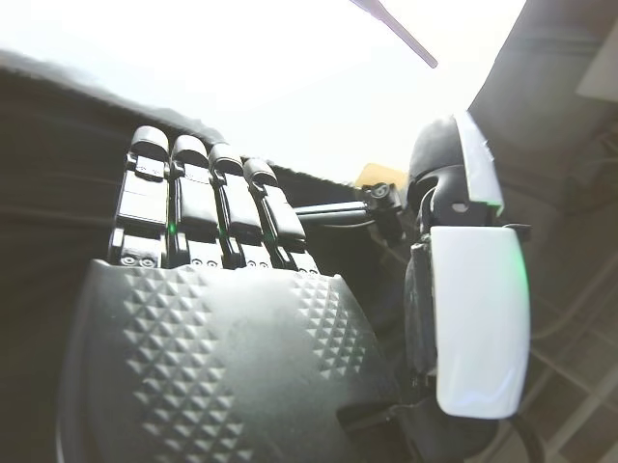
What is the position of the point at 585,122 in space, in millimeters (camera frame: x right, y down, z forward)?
(1471, -727, 1720)

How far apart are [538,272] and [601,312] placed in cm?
40.8

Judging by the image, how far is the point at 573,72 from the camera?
1.677 meters

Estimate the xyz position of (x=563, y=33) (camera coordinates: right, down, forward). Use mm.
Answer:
(1307, -1186, 1651)

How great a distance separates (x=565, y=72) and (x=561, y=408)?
201.4 cm

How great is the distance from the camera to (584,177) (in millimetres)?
1797

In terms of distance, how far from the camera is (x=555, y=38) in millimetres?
1677

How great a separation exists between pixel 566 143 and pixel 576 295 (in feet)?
3.017

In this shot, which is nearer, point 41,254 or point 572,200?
point 41,254

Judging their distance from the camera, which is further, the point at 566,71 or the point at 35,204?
the point at 566,71

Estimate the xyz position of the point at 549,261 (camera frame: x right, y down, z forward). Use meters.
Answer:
(1.438, 0.046, 1.974)

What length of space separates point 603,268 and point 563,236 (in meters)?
0.291

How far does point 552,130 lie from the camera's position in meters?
1.798

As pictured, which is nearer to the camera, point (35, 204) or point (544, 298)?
point (35, 204)

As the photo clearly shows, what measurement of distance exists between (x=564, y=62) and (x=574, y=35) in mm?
130

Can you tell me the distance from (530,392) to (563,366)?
0.939ft

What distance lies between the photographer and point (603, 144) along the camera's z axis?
5.629ft

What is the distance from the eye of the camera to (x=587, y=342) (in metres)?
1.926

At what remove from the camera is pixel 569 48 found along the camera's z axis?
1.654 meters

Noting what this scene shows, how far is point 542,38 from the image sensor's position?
67.31 inches

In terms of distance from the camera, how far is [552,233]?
6.354 feet
